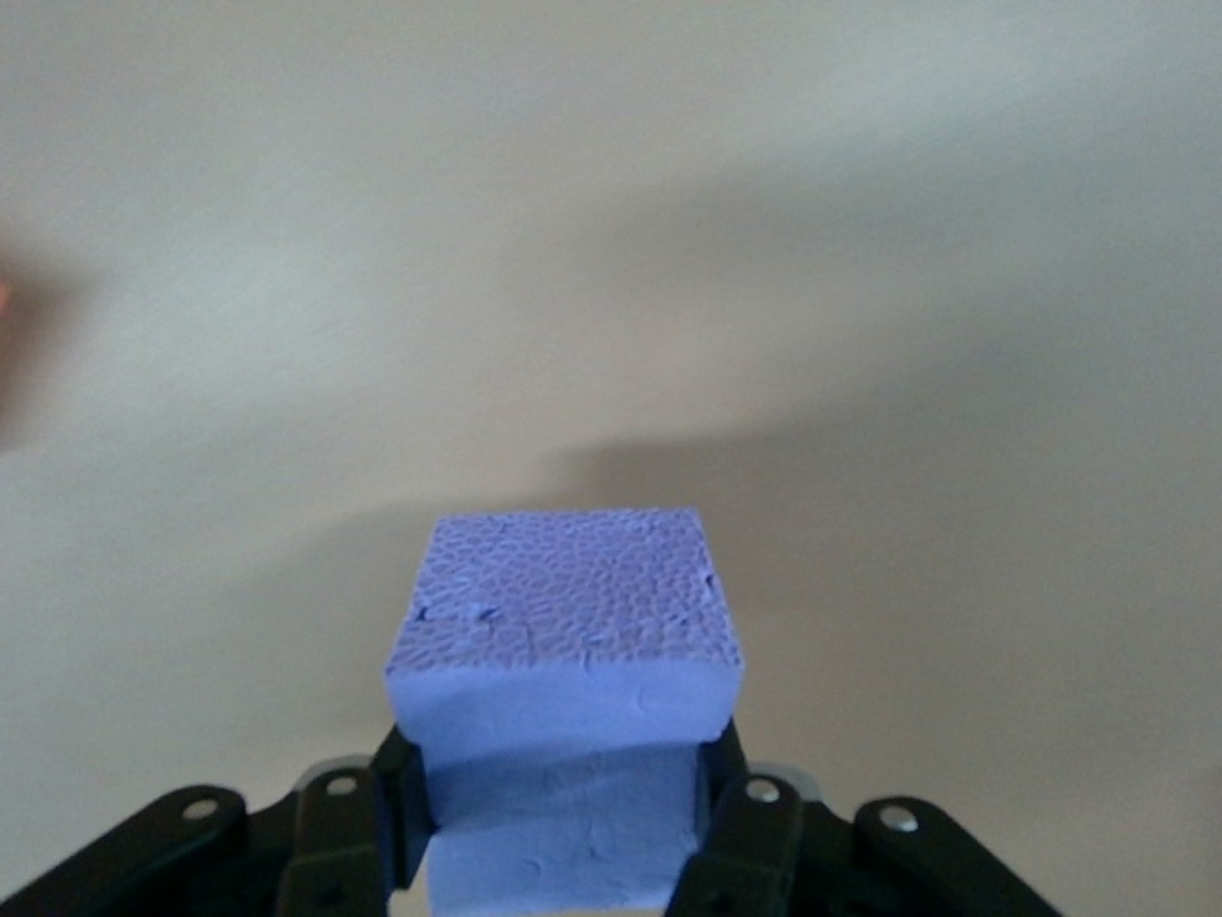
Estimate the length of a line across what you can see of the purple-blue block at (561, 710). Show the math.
Actual span ≈ 5.8 cm
Opposite edges: (397, 718), (733, 703)
Span in the image = sqrt((733 - 397)^2 + (718 - 703)^2) = 336 px
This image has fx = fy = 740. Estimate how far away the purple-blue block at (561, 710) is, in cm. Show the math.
Depth = focal length * actual span / span in the image = 740 * 5.8 / 336 = 12.8 cm
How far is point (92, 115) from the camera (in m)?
0.21
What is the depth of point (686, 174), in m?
0.22
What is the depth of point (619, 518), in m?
0.17
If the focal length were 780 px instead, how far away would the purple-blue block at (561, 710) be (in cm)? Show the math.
Depth = focal length * actual span / span in the image = 780 * 5.8 / 336 = 13.5 cm
